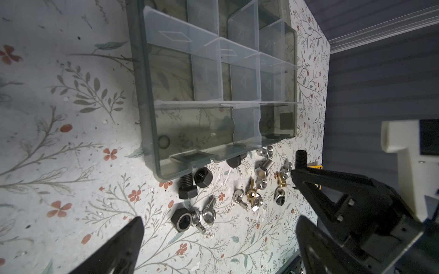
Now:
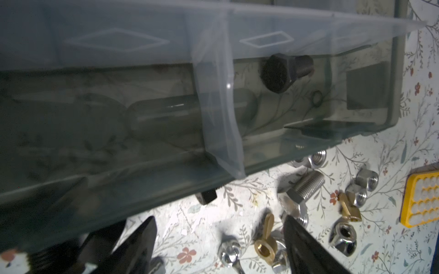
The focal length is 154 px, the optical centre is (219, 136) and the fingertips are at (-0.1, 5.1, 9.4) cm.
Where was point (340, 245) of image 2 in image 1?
[278, 199]
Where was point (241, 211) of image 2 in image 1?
[241, 176]
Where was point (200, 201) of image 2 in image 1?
[231, 168]
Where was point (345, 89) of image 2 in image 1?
[279, 120]
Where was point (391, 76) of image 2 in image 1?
[294, 118]
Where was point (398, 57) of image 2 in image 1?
[296, 111]
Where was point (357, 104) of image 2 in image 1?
[283, 127]
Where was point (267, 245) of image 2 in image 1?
[253, 192]
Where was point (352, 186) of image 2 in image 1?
[282, 169]
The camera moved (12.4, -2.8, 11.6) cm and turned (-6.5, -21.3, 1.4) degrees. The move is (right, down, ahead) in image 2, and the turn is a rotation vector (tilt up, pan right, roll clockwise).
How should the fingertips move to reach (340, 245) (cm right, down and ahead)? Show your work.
Same point in image 1: (278, 199)
Lens distortion: small
Without the rotation = (278, 199) rotated by (6.5, 21.3, -1.4) degrees = (356, 190)
Shift in y = 190 - 245 = -55 px
Pixels from centre = 190 - 136 = 54 px
Depth = (focal length × move down - pixels from centre × move ahead) / shift = (154 × (-2.8) - 54 × 11.6) / (-55) = (-431.2 - 626.4) / (-55) = -1057.6 / (-55) = 19.2 cm
Right of the camera ≈ 15.0 cm
Down from the camera ≈ 12.6 cm
Offset = (right, down, depth) - fingertips = (15.0, 12.6, 19.2) - (-0.1, 5.1, 9.4) = (15.1, 7.5, 9.8) cm
Between the fingers? no
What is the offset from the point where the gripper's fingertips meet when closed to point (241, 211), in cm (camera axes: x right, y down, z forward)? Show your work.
Same point in image 1: (241, 176)
Lens distortion: small
Without the rotation = (241, 176) rotated by (6.5, 21.3, -1.4) degrees = (305, 160)
Shift in x = 305 - 241 = 64 px
Pixels from centre = 305 - 219 = 86 px
Depth = (focal length × move right - pixels from centre × move ahead) / shift = (154 × 12.4 - 86 × 11.6) / 64 = (1909.6 - 997.6) / 64 = 912 / 64 = 14.2 cm
Right of the camera ≈ 2.0 cm
Down from the camera ≈ 6.4 cm
Offset = (right, down, depth) - fingertips = (2.0, 6.4, 14.2) - (-0.1, 5.1, 9.4) = (2.1, 1.3, 4.8) cm
Between the fingers? no
